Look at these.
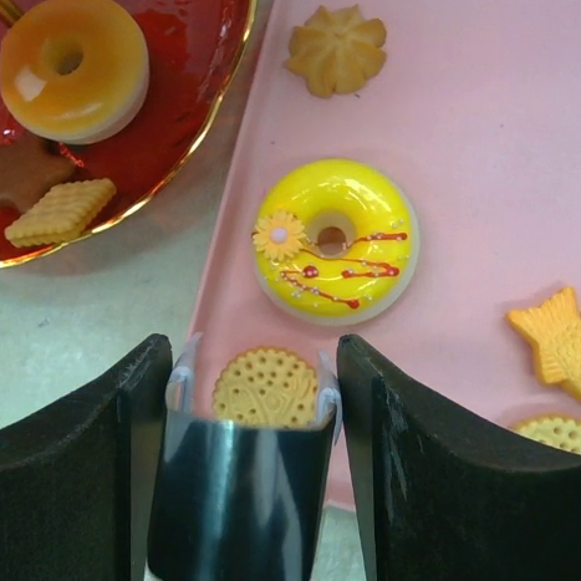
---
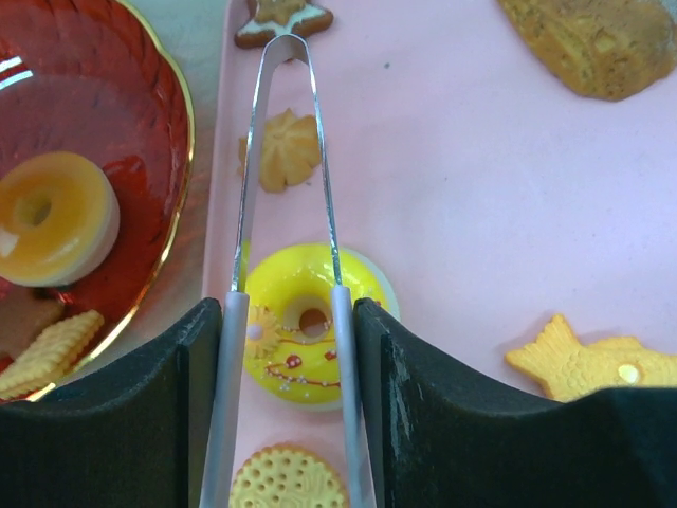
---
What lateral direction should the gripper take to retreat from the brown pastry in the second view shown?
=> left
